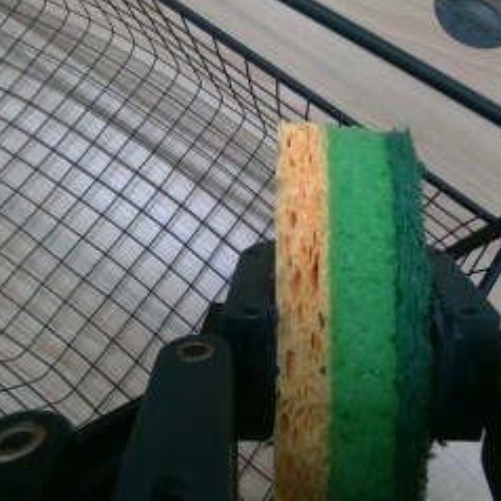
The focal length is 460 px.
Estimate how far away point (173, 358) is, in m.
0.069
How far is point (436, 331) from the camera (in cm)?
7.8
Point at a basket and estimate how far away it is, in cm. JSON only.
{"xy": [55, 230], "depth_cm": 20.8}
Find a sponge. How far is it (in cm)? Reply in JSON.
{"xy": [350, 249], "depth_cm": 7.7}
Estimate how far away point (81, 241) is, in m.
0.207
